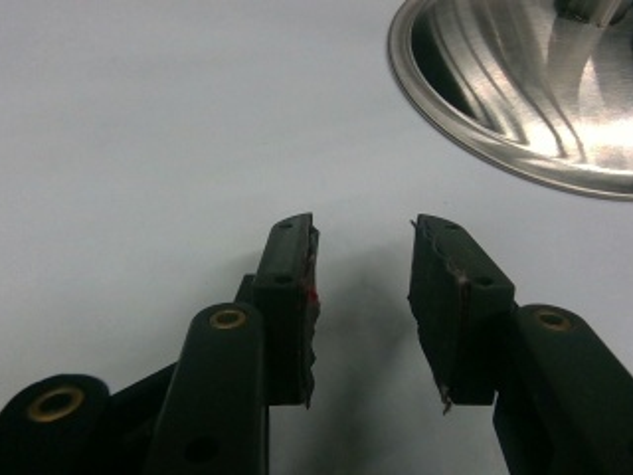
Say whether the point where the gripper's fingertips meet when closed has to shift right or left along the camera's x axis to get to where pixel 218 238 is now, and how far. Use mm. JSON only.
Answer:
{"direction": "left", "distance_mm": 40}

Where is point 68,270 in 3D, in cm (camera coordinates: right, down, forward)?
(-6.8, 0.9, 11.7)

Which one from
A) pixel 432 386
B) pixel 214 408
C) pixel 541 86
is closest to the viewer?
pixel 214 408

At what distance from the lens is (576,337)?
60 mm

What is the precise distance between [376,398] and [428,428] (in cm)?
1.3

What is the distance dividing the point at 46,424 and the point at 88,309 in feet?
0.213

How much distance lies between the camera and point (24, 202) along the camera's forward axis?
13.0 cm

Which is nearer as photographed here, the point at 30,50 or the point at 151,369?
the point at 151,369

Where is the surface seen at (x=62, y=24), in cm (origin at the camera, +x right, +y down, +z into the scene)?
(-10.7, -9.0, 18.1)

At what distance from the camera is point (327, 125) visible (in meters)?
0.148

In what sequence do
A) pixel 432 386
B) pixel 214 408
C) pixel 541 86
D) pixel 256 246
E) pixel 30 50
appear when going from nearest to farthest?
pixel 214 408
pixel 432 386
pixel 256 246
pixel 541 86
pixel 30 50

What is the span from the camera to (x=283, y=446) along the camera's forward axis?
0.094m

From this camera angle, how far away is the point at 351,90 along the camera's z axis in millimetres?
159

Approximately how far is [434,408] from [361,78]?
0.392ft

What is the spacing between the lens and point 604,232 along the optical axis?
125mm

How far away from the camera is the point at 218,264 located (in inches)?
4.67

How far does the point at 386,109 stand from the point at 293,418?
10.8 cm

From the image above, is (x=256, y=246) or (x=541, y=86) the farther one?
(x=541, y=86)

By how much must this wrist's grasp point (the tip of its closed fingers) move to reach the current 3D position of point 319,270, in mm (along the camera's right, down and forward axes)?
(-11, 2, 6)

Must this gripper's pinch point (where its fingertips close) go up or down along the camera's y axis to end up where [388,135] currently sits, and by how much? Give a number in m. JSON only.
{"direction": "up", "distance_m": 0.041}

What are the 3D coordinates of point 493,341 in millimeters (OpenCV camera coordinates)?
(28, 17, 68)

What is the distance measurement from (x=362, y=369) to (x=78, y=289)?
0.078m

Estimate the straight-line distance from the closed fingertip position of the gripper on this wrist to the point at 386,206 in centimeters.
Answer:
2.5

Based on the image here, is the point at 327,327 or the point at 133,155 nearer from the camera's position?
the point at 327,327

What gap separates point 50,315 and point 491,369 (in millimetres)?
105

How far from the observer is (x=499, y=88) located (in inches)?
5.93

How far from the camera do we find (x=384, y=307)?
11.2 centimetres
